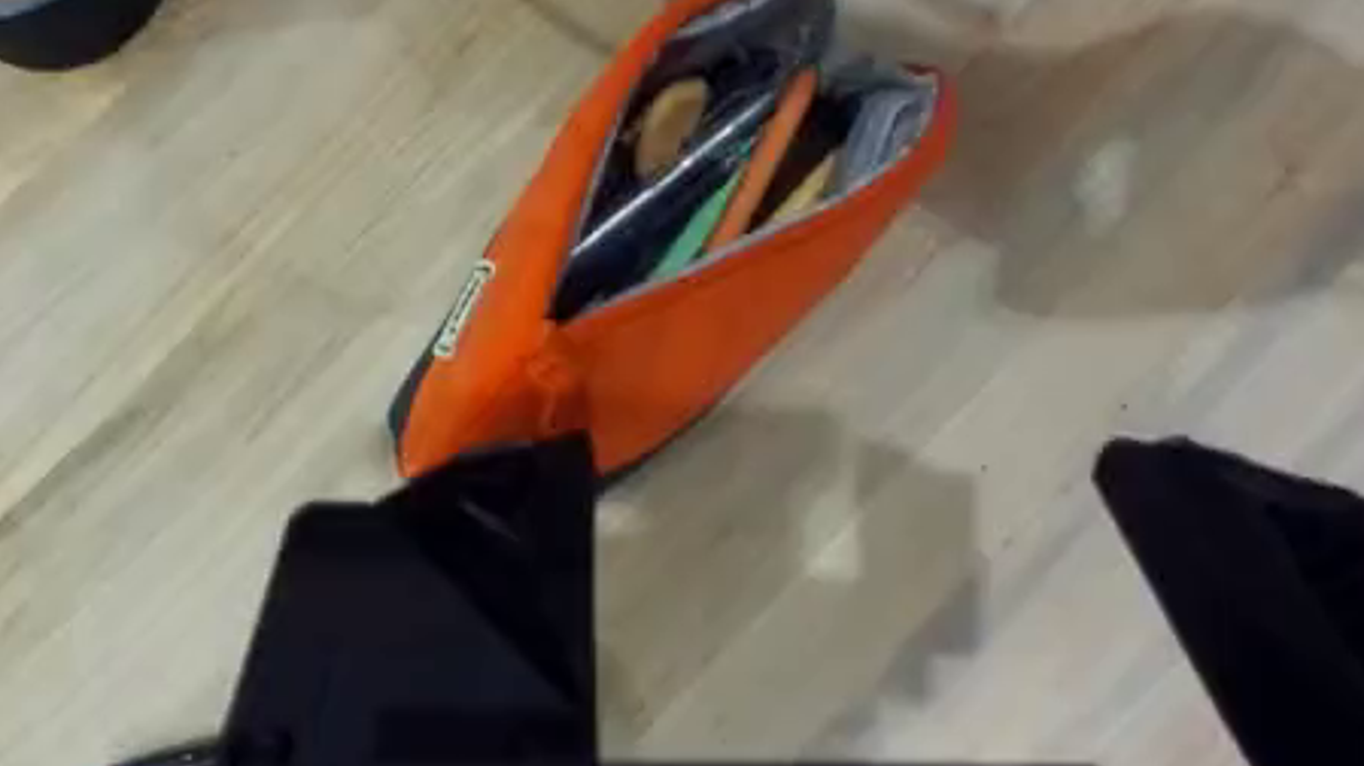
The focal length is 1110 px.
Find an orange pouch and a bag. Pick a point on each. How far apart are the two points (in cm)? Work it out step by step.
Orange pouch: at (615, 372), depth ≈ 34.7 cm
Bag: at (636, 229), depth ≈ 39.4 cm
Offset across the image ≈ 5.2 cm
Depth offset = 39.4 − 34.7 = 4.7 cm
Straight-line distance = √(offset across the image² + depth offset²) = √(5.2² + 4.7²) = 7.0 cm
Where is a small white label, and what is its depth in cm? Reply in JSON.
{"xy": [487, 265], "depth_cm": 37.0}
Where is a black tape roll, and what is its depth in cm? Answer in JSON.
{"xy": [53, 22], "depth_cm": 40.6}
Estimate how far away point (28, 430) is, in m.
0.42
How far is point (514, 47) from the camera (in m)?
0.44
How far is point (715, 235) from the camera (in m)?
0.40
